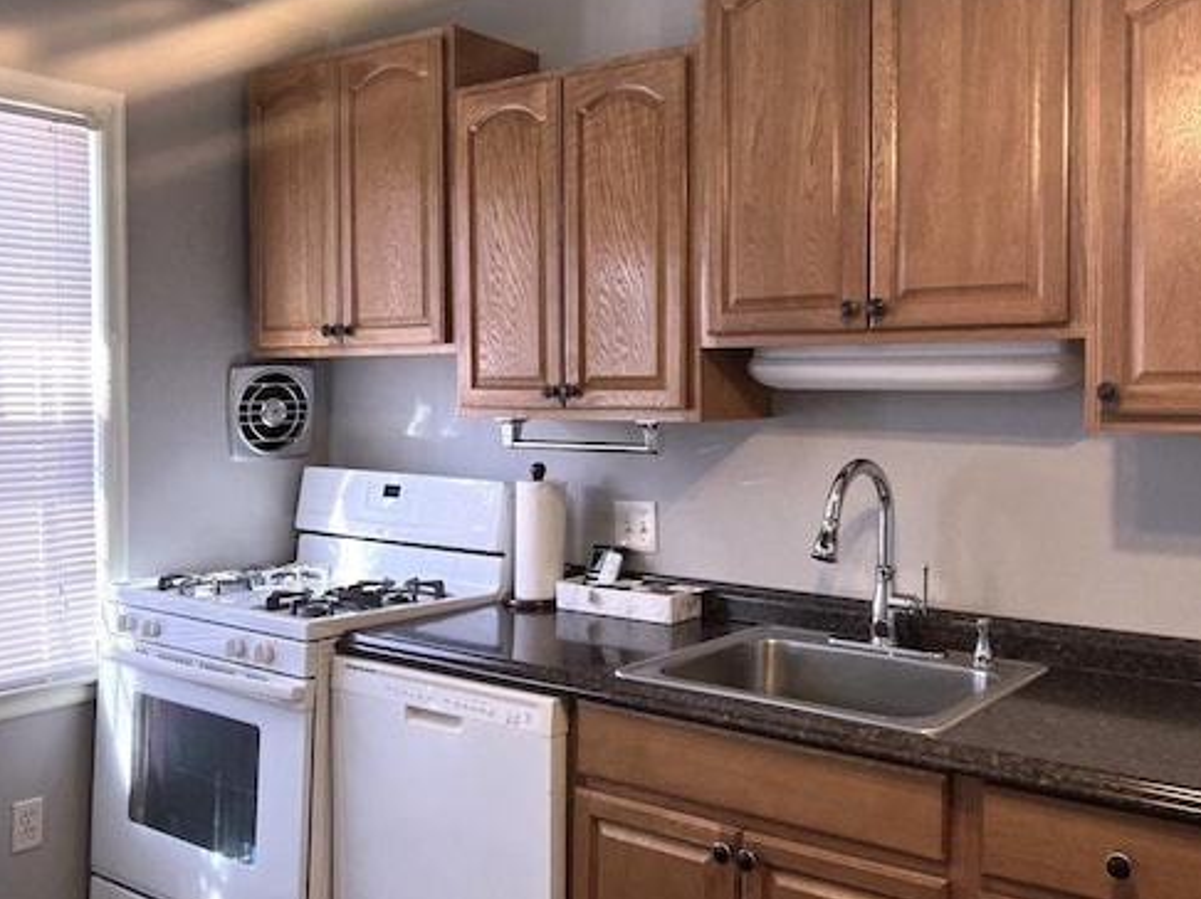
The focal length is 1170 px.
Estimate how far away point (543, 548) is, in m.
2.793
